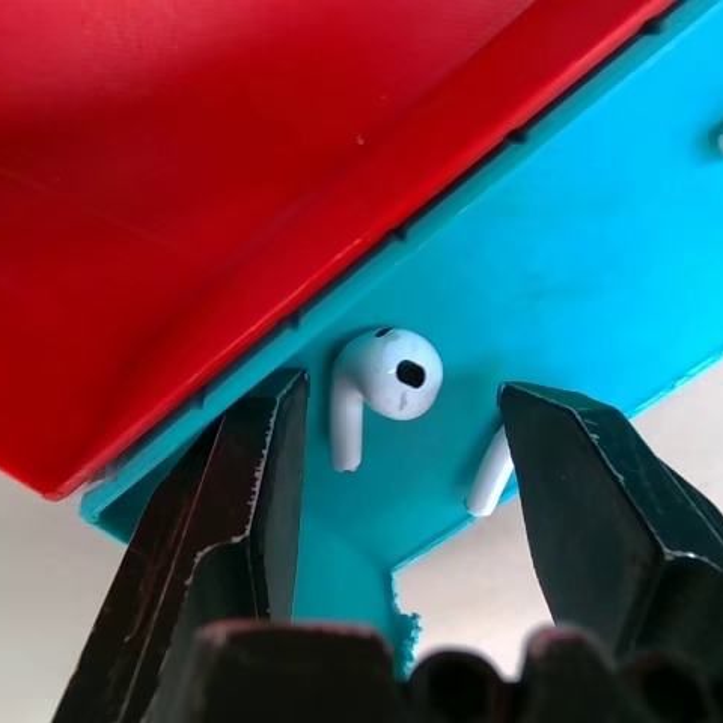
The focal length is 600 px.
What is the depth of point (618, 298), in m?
0.104
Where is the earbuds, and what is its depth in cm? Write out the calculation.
Position in the image: (386, 377)
Endpoints: (341, 354), (394, 420)
Apparent span = √((394 − 341)² + (420 − 354)²) = 85 px
Real span ≈ 1.4 cm
Distance from the camera = focal length × real span ÷ apparent span = 600 × 1.4 ÷ 85 = 9.9 cm
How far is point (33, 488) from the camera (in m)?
0.069
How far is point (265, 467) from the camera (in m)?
0.069
